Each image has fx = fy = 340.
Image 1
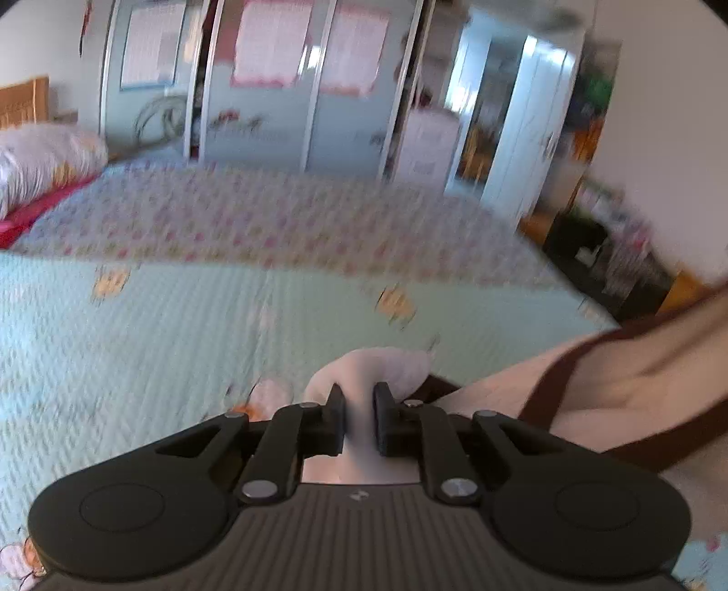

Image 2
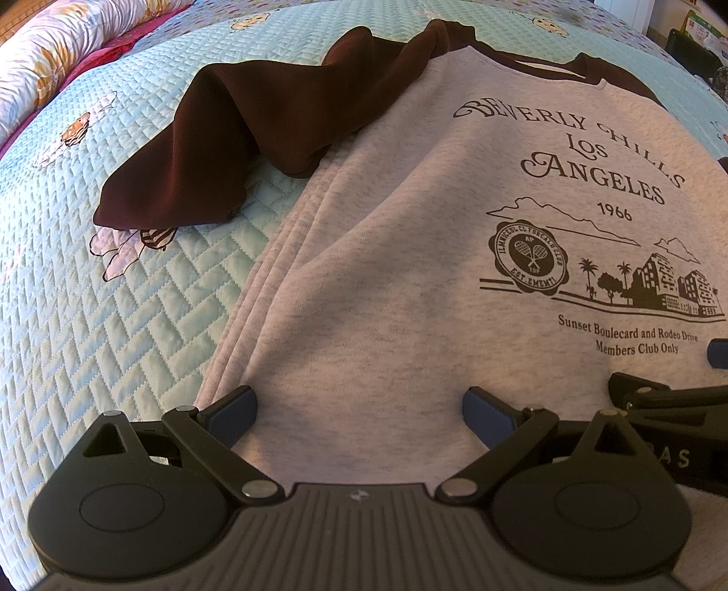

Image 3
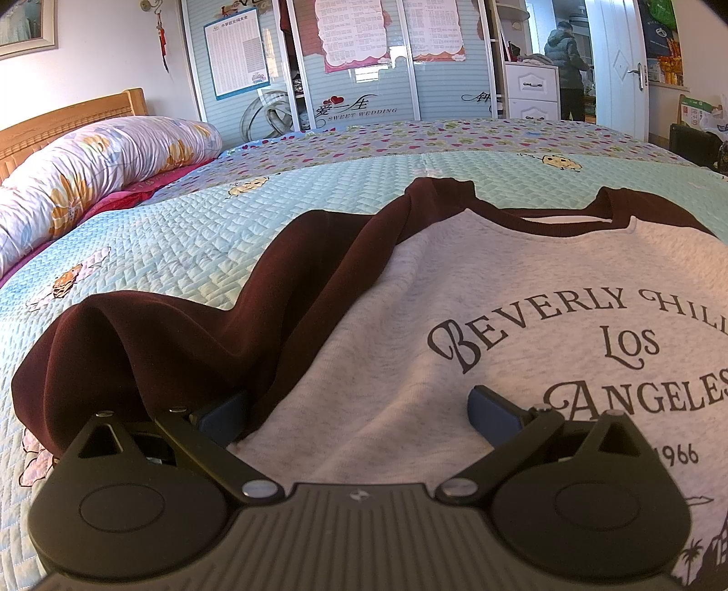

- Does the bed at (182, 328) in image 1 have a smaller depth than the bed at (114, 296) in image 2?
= No.
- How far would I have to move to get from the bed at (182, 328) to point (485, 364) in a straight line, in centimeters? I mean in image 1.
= 50.8
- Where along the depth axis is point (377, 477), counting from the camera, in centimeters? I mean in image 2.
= 12.8
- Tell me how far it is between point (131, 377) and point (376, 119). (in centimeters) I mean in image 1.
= 206.4
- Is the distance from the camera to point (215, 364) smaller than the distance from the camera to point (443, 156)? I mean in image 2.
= Yes.
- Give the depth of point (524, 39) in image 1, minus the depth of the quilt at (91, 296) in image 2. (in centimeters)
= 188.9
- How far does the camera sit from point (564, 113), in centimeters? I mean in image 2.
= 22.3
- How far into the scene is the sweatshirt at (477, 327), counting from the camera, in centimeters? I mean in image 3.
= 16.1
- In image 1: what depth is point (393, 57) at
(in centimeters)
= 168.5
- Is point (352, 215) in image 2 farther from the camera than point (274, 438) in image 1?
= Yes.
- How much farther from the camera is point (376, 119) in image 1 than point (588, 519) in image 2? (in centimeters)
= 189.3
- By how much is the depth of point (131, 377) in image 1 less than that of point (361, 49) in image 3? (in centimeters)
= 115.1
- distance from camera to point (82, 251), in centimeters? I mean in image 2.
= 21.0
